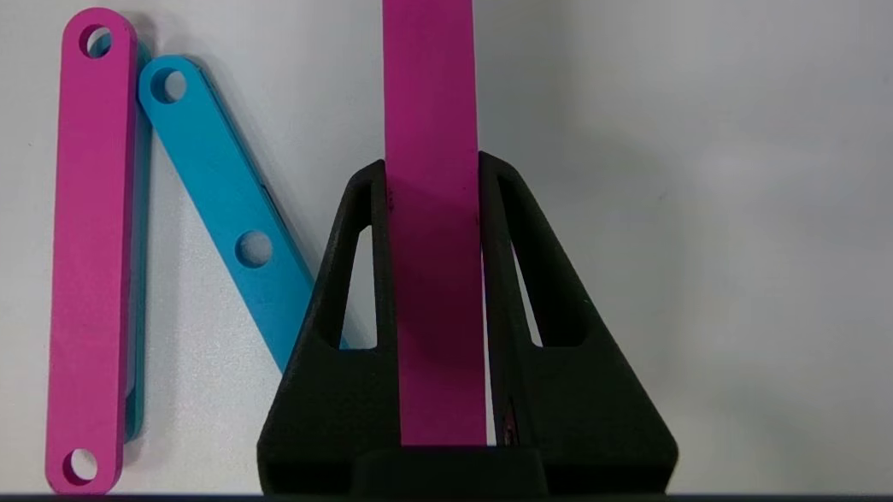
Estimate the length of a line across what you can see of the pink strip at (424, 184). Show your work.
Actual size: about 2.0 cm
Edge pixels: (386, 186), (478, 182)
Apparent size = sqrt((478 - 386)^2 + (186 - 182)^2) = 92 px
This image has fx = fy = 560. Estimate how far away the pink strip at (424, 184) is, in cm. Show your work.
Depth = focal length * actual size / apparent size = 560 * 2.0 / 92 = 12.2 cm
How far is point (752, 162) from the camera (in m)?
0.15
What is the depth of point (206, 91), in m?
0.15
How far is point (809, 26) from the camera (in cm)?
14.9
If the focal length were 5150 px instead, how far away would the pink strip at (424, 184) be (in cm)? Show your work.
Depth = focal length * actual size / apparent size = 5150 * 2.0 / 92 = 112.0 cm
